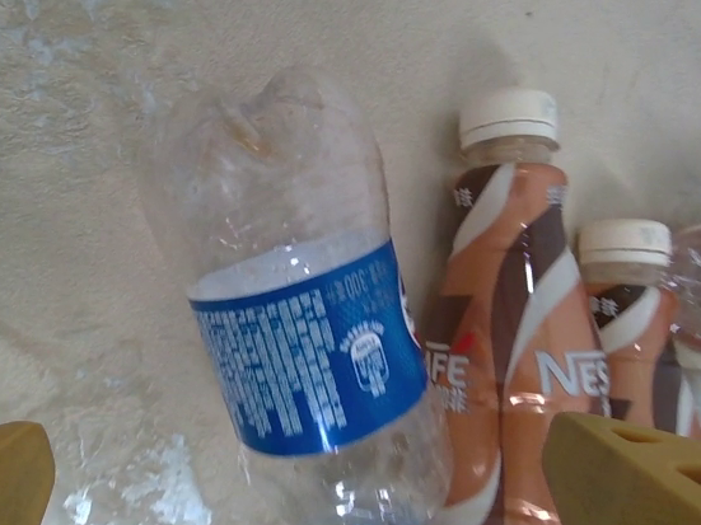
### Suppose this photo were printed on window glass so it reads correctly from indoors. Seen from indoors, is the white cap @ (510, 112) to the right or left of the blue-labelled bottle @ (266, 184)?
right

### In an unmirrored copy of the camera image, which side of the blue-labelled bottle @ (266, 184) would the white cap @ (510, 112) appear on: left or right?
right

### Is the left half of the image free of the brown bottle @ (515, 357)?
yes

